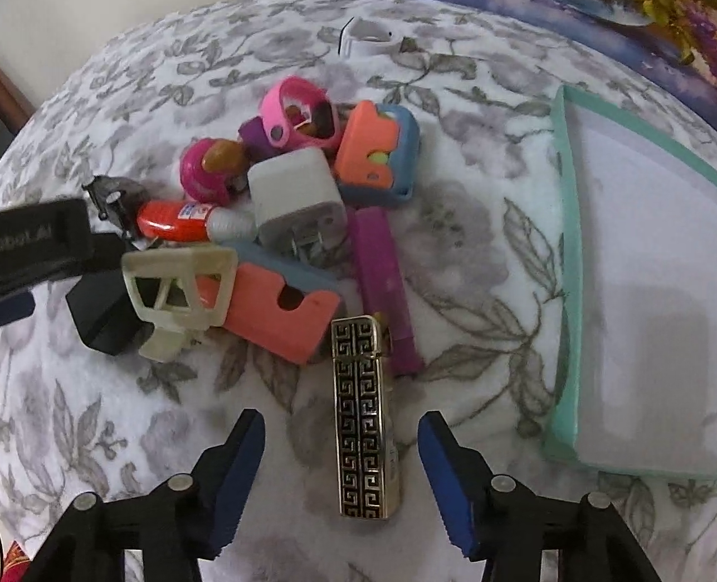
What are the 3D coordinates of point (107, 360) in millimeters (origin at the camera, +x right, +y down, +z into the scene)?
(-144, 36, 156)

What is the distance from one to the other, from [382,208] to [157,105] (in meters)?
0.250

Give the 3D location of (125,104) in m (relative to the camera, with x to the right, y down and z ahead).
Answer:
(-0.239, -0.206, 0.261)

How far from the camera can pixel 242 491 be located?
0.080 m

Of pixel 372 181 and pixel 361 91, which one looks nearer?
pixel 372 181

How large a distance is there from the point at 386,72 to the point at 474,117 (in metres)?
0.078

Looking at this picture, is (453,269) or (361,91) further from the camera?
(361,91)

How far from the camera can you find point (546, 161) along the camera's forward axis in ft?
0.608

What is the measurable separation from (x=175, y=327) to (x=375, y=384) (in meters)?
0.088

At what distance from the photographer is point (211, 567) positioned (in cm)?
11.2

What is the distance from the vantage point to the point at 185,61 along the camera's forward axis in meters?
0.279

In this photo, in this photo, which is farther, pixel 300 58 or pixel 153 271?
pixel 300 58

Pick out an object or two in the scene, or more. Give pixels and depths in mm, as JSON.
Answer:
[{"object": "empty teal-rimmed tray", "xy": [569, 268], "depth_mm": 141}, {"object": "purple stick", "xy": [383, 279], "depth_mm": 152}, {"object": "white charger", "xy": [296, 201], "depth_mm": 150}, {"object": "patterned lighter", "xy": [364, 421], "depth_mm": 119}]

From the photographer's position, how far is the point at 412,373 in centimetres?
14.4

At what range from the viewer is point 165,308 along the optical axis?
136 millimetres

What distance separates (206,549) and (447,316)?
131 millimetres

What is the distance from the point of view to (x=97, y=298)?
0.458 feet

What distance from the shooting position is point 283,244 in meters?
0.163
